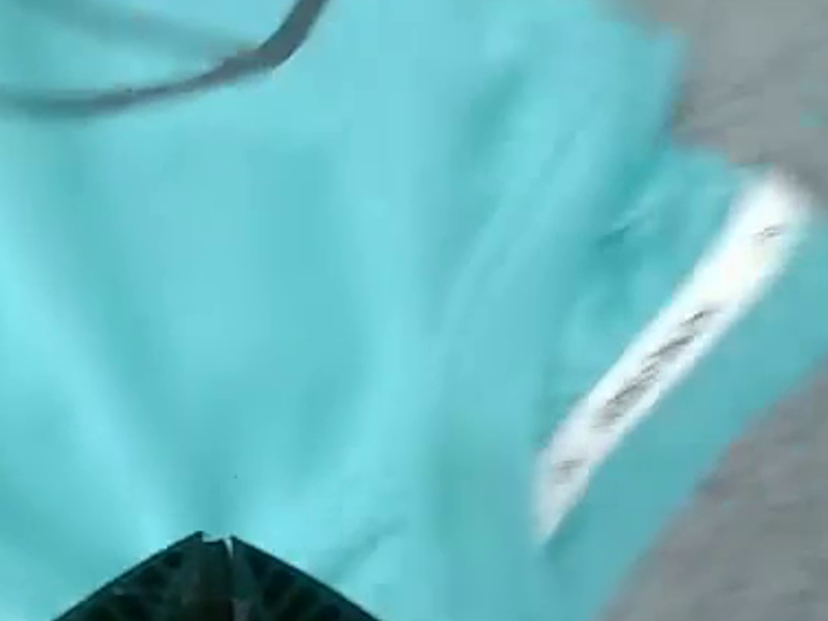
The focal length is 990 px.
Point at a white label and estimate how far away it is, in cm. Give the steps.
Pixel: (657, 367)
Edge pixels: (539, 520), (797, 184)
Apparent size = sqrt((797 - 539)^2 + (520 - 184)^2) = 424 px
Real size: about 8.0 cm
Depth = focal length * real size / apparent size = 990 * 8.0 / 424 = 18.7 cm
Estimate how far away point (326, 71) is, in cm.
17.4
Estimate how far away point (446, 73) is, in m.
0.176
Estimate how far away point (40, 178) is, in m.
0.173
